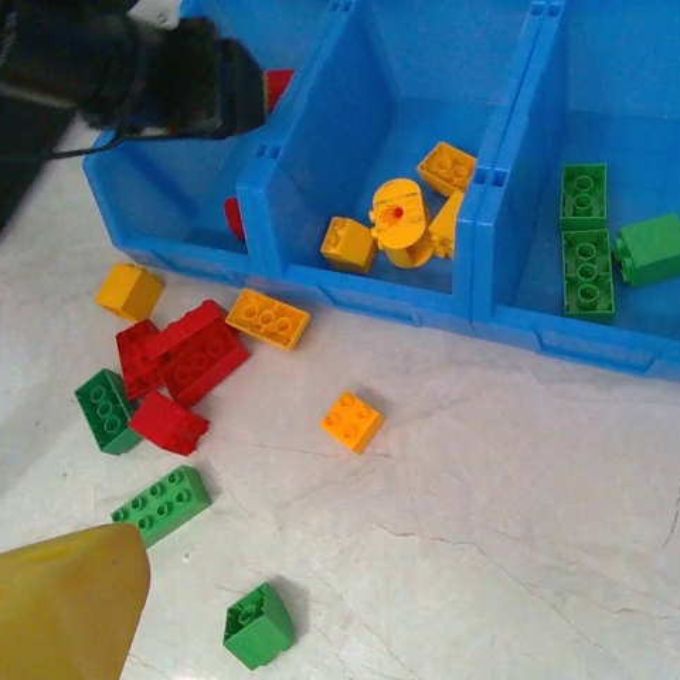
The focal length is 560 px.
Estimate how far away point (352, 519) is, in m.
0.377
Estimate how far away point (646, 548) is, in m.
0.330
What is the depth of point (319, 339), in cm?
43.6
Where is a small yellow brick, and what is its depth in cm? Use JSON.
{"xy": [129, 293], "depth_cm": 46.1}
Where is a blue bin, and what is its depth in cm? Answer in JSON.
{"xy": [677, 92], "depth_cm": 41.1}
